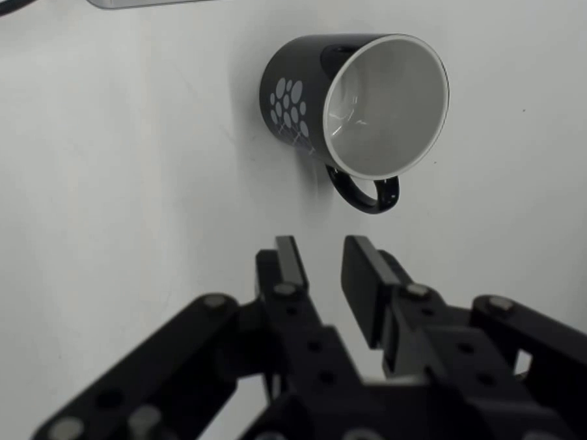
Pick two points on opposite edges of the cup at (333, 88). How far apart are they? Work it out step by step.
Physical size ~ 12.1 cm
Edge pixels: (275, 52), (429, 149)
Size in the image = sqrt((429 - 275)**2 + (149 - 52)**2) = 182 px
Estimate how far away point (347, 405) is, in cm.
8.0
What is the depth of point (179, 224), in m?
0.362
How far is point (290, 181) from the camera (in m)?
0.379
